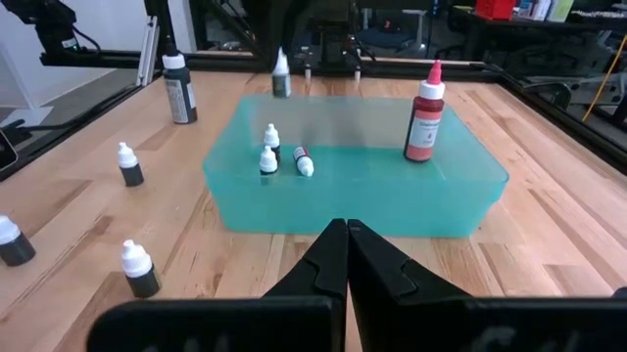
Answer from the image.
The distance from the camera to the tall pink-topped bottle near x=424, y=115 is 37 cm.
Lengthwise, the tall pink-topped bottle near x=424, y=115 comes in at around 12 cm.
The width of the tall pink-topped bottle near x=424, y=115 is 3 cm.
